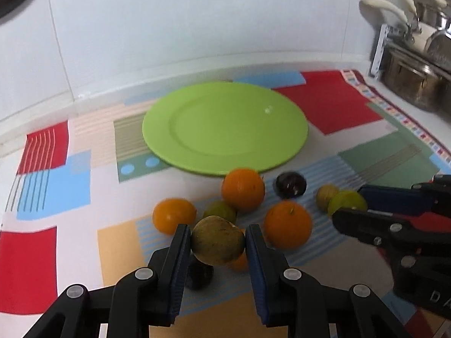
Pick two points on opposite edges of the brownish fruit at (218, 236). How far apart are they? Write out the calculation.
Physical span ≈ 2.6 cm
Edge pixels: (218, 216), (218, 266)
Span in pixels = 266 − 216 = 50 px
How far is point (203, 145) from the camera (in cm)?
28.4
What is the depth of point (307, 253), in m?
0.185
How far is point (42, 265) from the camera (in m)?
0.167
